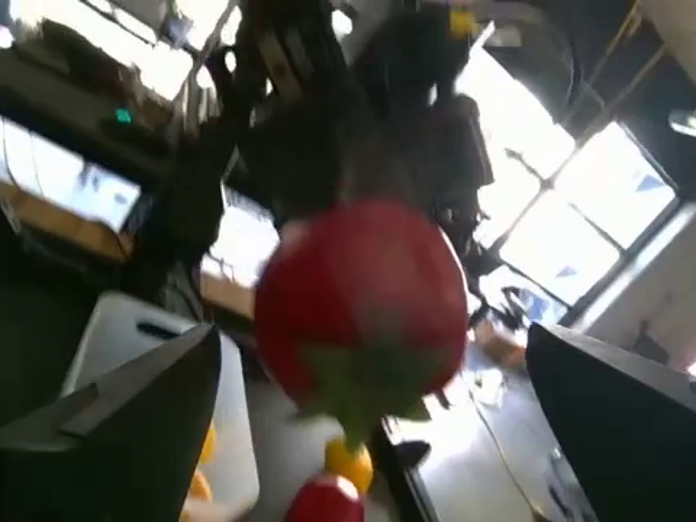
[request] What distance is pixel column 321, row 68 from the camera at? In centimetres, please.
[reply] 20.7 cm or so.
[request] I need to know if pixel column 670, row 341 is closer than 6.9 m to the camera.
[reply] yep
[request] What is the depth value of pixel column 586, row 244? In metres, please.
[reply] Roughly 4.397 m.
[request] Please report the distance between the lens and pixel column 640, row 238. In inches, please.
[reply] It's 166.9 in away.
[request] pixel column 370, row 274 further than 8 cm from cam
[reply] yep
